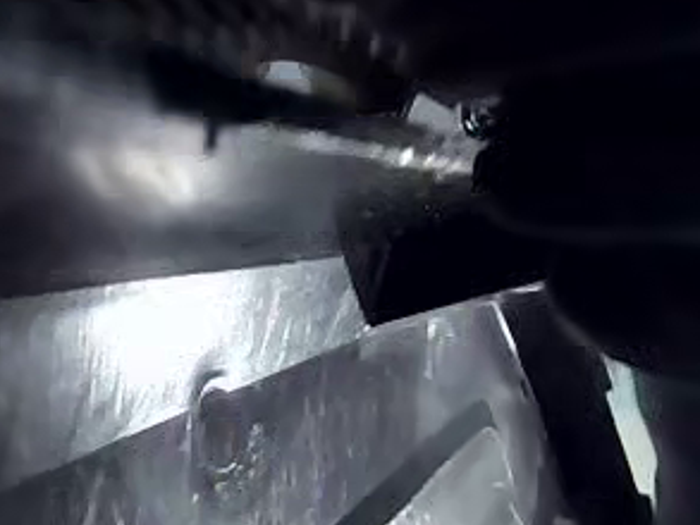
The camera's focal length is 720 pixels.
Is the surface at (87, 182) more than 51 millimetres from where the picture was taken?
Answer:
yes
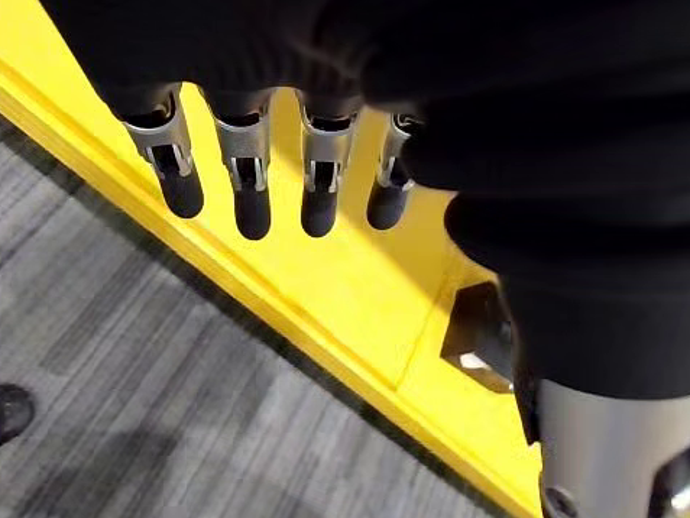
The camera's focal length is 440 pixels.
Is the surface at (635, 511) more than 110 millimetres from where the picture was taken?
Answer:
no
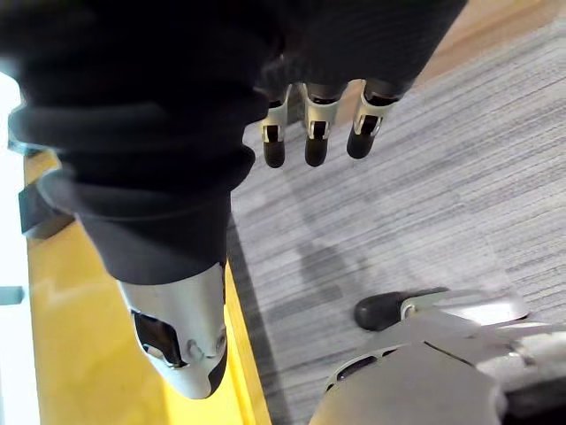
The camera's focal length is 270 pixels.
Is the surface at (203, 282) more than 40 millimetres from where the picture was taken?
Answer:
yes
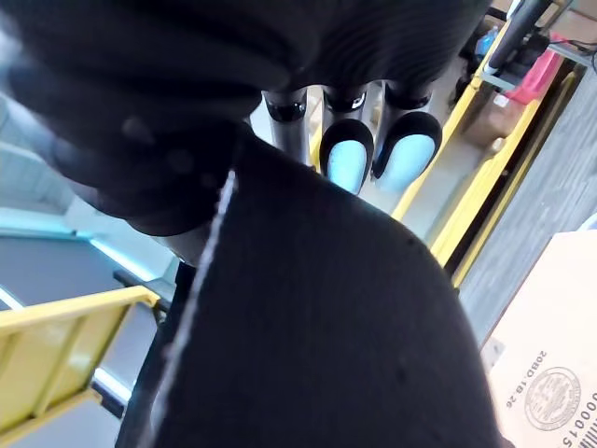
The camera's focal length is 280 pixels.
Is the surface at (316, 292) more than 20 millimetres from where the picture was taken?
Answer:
yes
